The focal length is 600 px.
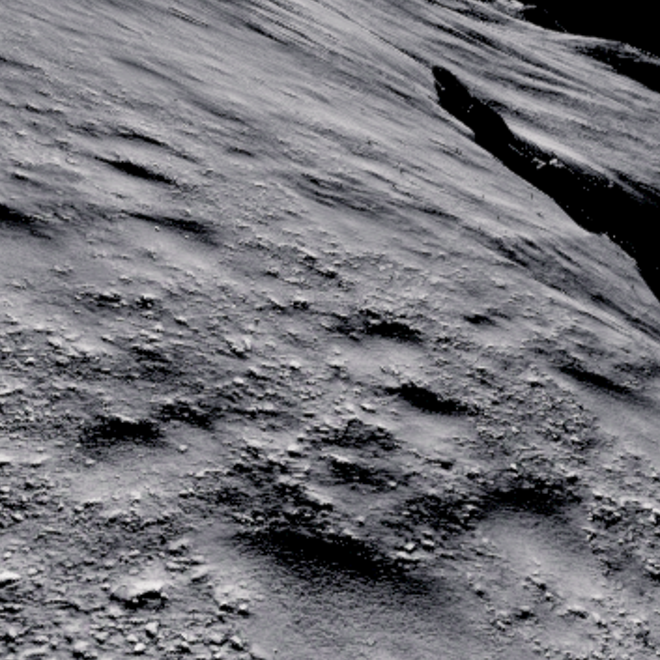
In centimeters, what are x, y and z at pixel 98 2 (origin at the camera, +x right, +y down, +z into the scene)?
(-422, -595, 1306)

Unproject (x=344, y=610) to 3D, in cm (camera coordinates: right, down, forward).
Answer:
(8, 143, 286)

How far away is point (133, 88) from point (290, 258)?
461 cm

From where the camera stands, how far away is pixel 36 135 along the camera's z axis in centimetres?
688

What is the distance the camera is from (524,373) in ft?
18.7

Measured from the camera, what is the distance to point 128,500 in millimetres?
3132

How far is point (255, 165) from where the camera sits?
8329 millimetres

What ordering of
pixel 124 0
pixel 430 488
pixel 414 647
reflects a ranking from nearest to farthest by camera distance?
pixel 414 647 < pixel 430 488 < pixel 124 0

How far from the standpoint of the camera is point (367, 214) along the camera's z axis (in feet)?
26.7

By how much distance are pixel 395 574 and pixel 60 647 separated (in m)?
1.64

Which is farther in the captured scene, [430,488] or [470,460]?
[470,460]

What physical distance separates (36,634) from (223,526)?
98 cm

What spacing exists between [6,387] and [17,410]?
0.20 metres

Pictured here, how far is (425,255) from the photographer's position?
7.56m

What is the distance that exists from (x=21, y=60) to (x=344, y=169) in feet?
14.0

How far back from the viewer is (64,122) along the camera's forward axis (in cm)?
745

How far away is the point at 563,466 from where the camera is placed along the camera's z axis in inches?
178

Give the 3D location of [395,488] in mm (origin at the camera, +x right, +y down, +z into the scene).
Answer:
(434, 1043, 3751)

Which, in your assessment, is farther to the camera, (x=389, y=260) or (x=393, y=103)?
(x=393, y=103)

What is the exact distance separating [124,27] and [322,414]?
34.3ft

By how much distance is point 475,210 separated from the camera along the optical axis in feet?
34.1

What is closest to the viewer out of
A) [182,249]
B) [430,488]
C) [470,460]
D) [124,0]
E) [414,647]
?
[414,647]
